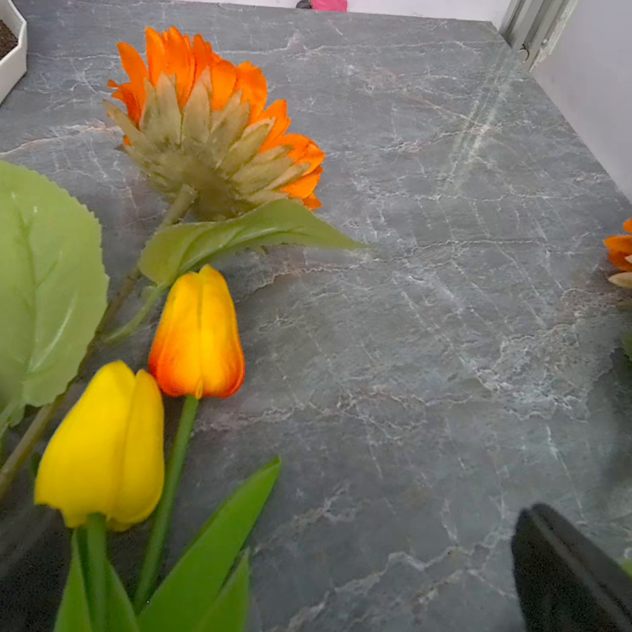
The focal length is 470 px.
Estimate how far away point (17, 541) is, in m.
0.081
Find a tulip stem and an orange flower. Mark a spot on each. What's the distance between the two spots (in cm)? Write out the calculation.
Tulip stem: pixel (149, 574), depth ≈ 13.2 cm
Orange flower: pixel (205, 132), depth ≈ 18.0 cm
Difference across the image ≈ 12.9 cm
Depth difference = 18.0 - 13.2 = 4.8 cm
Straight-line distance = sqrt(difference across the image^2 + depth difference^2) = sqrt(12.9^2 + 4.8^2) = 13.8 cm
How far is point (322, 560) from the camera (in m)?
0.149
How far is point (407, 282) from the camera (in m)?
0.221
